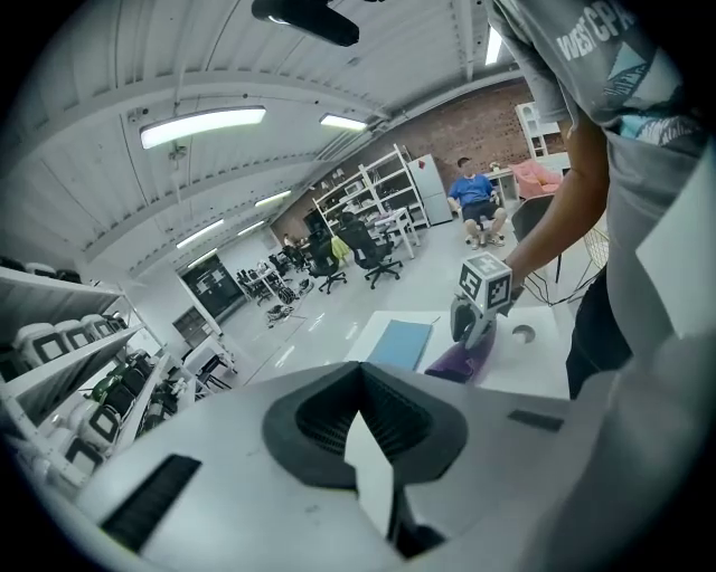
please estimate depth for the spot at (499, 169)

2.548 m.

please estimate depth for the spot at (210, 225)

3.014 m.

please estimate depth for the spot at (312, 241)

2.863 m.

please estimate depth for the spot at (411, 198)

3.801 m.

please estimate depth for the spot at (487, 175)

2.702 m.

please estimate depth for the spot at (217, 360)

2.032 m.

